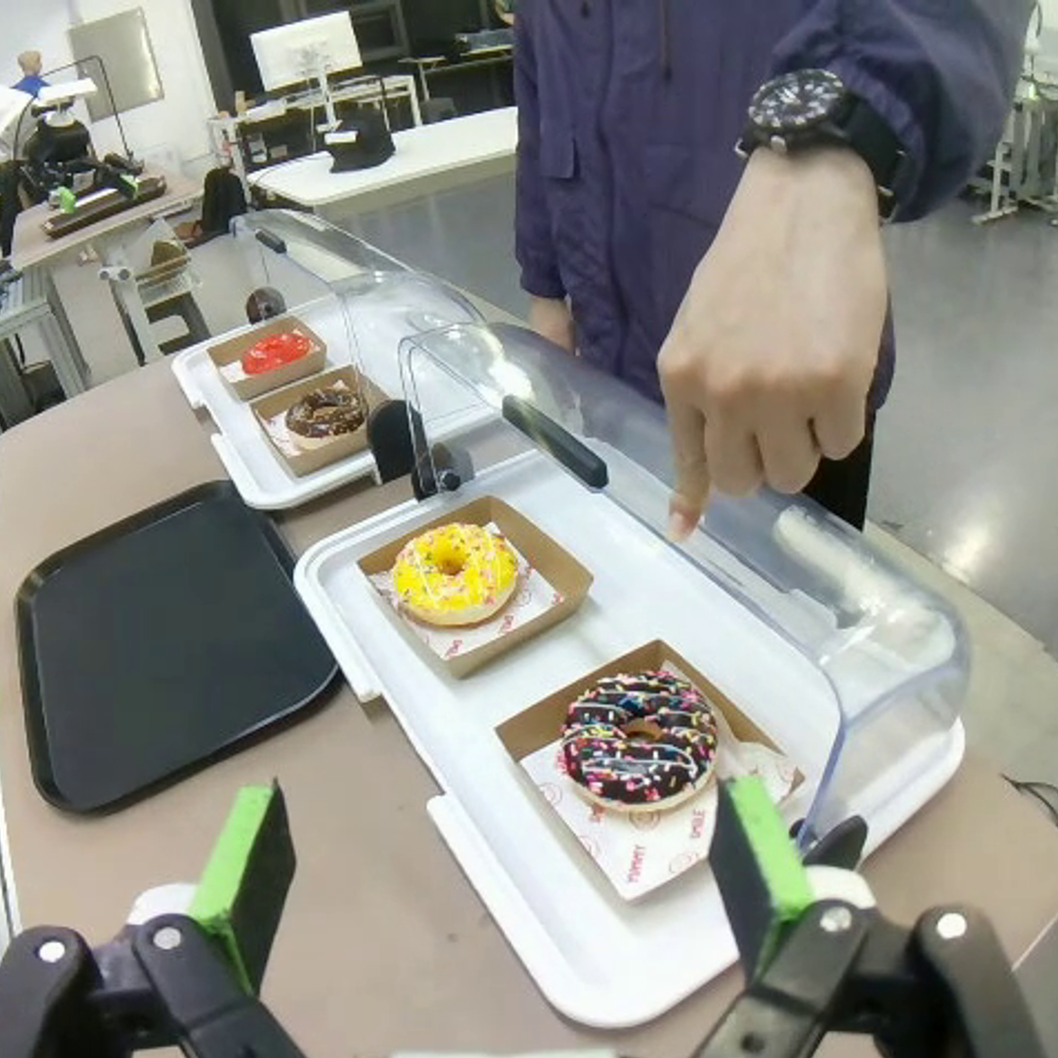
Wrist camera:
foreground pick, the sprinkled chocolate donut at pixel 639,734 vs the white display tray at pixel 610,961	The white display tray
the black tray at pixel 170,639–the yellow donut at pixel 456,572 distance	0.248 m
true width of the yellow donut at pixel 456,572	0.092 m
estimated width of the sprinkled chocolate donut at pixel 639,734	0.089 m
